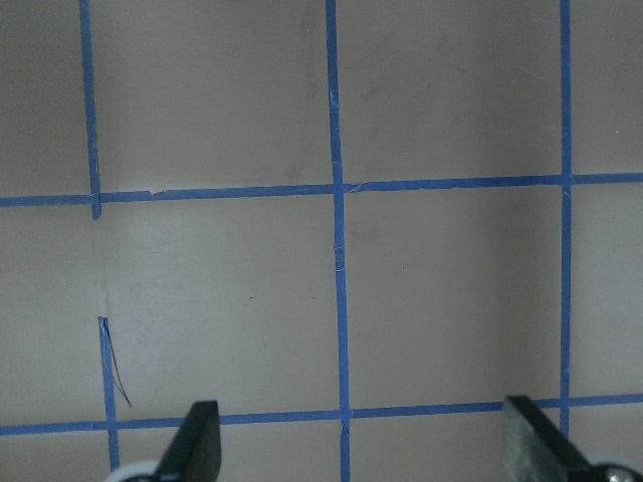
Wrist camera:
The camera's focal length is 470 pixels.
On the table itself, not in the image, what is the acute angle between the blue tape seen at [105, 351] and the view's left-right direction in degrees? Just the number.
88
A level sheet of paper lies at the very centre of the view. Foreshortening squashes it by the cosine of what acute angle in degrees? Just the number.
5
